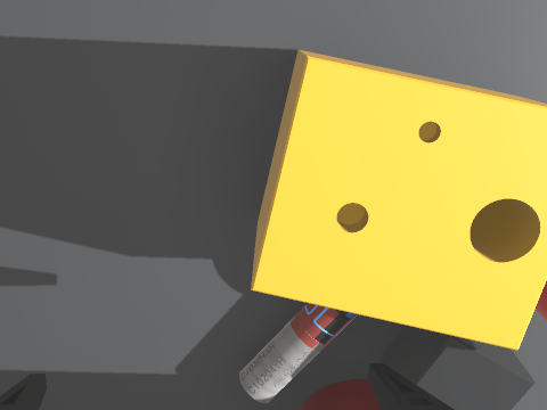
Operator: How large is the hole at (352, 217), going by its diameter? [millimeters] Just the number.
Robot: 7
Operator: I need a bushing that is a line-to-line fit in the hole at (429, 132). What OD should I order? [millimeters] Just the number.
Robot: 5
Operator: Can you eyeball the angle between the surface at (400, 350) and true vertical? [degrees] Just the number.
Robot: 0
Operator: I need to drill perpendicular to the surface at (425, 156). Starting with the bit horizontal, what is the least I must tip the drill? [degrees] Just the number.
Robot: 90
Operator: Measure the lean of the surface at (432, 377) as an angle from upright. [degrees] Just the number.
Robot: 90
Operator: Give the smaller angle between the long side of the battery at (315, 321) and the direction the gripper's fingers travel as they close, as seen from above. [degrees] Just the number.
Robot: 50
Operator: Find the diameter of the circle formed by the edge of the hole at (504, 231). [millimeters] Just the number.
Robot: 16
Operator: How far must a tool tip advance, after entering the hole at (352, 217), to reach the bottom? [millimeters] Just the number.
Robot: 6
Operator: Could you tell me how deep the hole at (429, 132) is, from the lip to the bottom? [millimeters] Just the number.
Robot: 3
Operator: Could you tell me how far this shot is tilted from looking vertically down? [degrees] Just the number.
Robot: 16
